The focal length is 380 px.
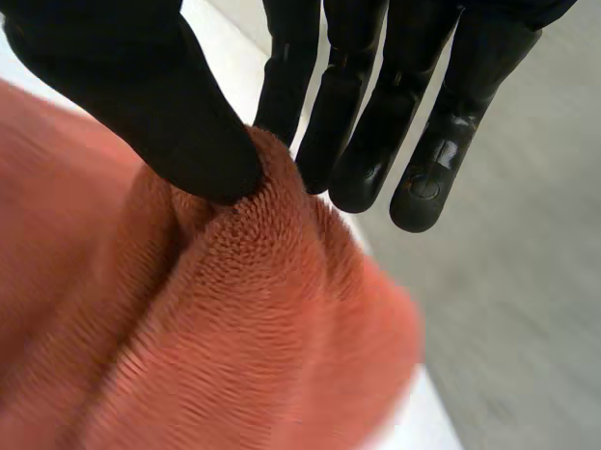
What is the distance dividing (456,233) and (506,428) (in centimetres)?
27.7

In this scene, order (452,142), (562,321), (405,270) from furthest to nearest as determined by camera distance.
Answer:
(405,270), (562,321), (452,142)

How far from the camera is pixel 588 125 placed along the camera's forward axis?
52.3cm

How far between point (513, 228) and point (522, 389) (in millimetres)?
222

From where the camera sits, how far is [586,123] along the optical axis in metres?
0.525

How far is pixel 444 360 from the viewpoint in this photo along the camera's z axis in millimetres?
572

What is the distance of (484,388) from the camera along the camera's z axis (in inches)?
21.20

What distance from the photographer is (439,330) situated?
58.2 centimetres

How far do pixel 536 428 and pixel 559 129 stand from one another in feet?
1.352

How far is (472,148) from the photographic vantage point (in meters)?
0.598

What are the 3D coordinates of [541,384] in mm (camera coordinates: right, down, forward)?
(322, 214, 506)

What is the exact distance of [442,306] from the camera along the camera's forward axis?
0.585 meters

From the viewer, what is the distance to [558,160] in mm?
536

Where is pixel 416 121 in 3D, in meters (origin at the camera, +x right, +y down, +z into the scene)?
(0.200, -0.178, 0.654)

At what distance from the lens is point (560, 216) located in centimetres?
52.4

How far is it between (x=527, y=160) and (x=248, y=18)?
59.4cm

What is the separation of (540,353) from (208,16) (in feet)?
2.440

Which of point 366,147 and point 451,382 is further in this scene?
point 451,382

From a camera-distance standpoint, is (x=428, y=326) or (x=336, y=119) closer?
(x=336, y=119)

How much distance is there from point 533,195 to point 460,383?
293 mm

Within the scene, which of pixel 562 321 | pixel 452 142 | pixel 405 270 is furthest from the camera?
pixel 405 270

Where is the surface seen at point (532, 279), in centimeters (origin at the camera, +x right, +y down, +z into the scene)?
(32.5, 7.7, 52.9)

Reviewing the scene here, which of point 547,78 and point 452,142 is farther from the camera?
point 547,78
